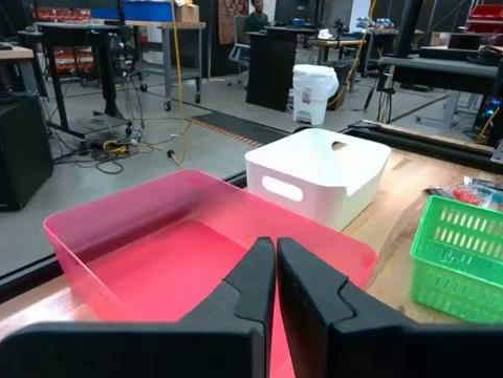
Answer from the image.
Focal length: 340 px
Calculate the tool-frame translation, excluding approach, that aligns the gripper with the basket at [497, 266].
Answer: Right 0.275 m, then down 0.153 m
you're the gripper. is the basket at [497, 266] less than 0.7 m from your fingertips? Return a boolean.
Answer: True
